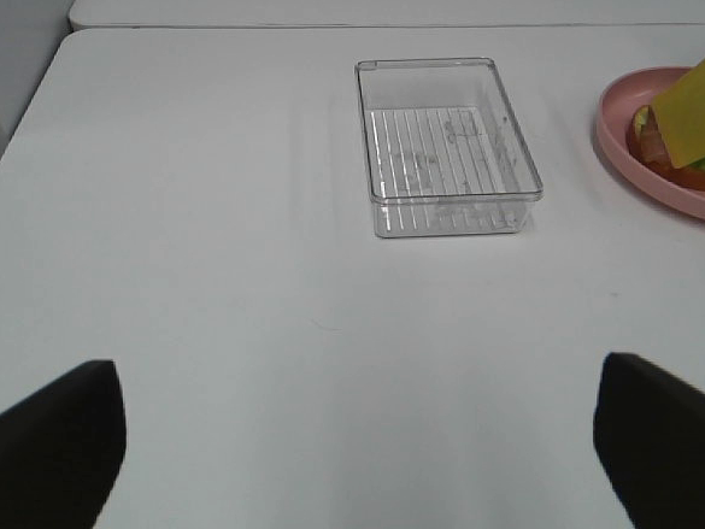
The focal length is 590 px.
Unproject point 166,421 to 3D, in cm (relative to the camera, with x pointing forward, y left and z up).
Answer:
(37.9, 11.6, -9.8)

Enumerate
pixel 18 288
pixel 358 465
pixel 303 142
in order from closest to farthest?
pixel 358 465, pixel 18 288, pixel 303 142

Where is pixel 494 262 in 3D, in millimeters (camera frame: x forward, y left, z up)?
(466, -112, 2)

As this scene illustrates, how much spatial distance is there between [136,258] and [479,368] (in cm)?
26.9

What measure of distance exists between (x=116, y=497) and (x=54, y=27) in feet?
1.75

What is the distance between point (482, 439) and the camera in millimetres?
373

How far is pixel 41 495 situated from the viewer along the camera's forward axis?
9.4 cm

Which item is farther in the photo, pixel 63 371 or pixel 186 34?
pixel 186 34

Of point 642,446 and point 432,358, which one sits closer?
point 642,446

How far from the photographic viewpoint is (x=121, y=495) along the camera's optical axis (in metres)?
0.35

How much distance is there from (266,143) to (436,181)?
16.2cm

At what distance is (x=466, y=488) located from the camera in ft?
1.16

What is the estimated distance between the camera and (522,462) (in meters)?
0.36

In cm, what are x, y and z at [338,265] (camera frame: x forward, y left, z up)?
(46.1, 1.1, -0.1)

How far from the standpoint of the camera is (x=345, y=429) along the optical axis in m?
0.38

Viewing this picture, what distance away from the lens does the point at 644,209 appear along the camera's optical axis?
50.6cm

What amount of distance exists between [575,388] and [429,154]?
250 millimetres

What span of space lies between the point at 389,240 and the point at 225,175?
6.31 inches

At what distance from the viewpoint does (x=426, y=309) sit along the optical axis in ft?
1.43

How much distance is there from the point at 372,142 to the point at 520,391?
10.71 inches

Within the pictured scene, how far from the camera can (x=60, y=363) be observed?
40.4 centimetres

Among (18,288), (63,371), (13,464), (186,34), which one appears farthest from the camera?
(186,34)
